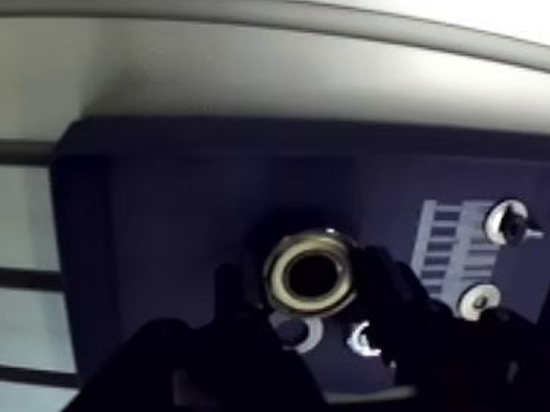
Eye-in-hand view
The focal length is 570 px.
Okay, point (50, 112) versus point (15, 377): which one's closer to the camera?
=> point (50, 112)
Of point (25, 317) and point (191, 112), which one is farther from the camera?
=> point (25, 317)
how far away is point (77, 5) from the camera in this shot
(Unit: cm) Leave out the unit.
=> 15.7
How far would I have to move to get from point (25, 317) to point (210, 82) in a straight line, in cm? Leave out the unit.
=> 11.5
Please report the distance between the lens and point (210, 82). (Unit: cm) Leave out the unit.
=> 16.9
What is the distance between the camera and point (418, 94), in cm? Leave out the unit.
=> 17.9
